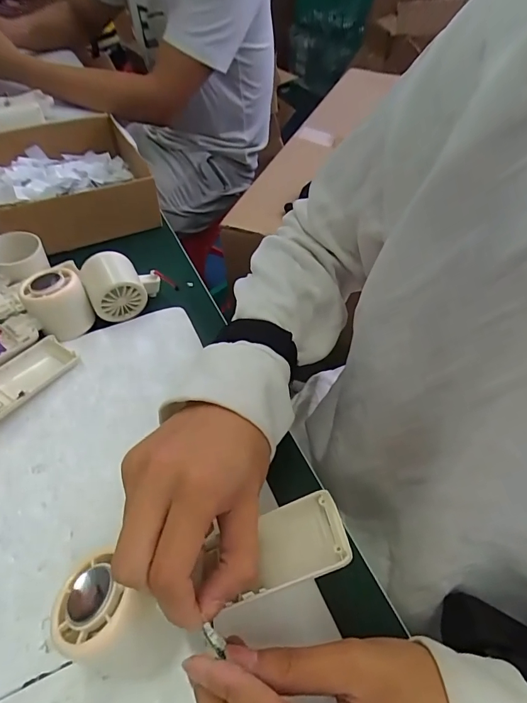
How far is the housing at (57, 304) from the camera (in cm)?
41.8
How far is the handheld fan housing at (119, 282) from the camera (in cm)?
44.2
